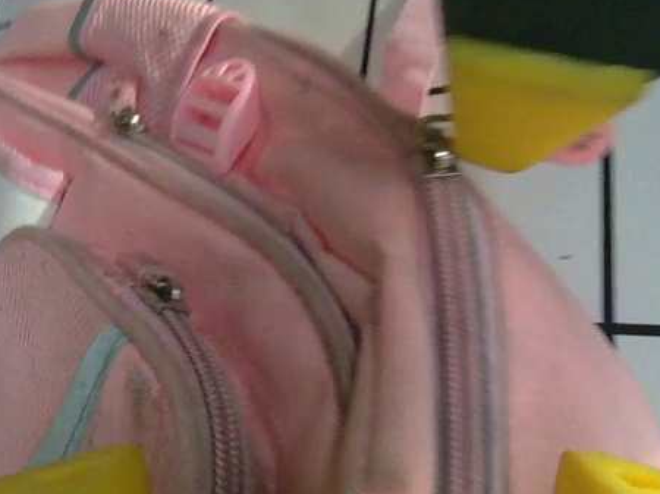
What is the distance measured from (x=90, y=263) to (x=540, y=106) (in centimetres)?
11.3

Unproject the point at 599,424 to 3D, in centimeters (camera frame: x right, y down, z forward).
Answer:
(5.6, 3.7, 11.8)

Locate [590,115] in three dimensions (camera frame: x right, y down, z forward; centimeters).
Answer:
(4.4, -2.2, 9.8)

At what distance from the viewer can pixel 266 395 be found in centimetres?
13.3

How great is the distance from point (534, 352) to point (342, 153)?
0.069 metres

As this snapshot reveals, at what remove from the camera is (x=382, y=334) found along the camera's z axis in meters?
0.115

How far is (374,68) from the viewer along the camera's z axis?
0.864 ft

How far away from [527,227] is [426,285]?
106 millimetres

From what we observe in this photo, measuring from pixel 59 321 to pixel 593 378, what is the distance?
12.9 cm

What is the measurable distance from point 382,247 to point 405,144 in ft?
0.092

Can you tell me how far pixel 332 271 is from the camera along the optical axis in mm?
136

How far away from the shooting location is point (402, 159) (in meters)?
0.137

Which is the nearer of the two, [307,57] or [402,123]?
[402,123]

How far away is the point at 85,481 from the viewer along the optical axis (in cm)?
7.7

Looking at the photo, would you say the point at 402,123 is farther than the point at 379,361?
Yes

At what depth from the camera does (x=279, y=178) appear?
166 mm

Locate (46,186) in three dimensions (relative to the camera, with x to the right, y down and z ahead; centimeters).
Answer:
(-10.2, -2.2, 21.0)

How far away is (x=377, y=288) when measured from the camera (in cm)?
12.4

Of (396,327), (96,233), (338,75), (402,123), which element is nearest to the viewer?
(396,327)

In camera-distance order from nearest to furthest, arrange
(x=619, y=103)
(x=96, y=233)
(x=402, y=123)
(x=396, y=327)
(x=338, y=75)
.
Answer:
(x=619, y=103) → (x=396, y=327) → (x=402, y=123) → (x=338, y=75) → (x=96, y=233)

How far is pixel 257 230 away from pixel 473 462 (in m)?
0.080

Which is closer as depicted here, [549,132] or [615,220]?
[549,132]

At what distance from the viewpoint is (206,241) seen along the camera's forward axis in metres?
0.161
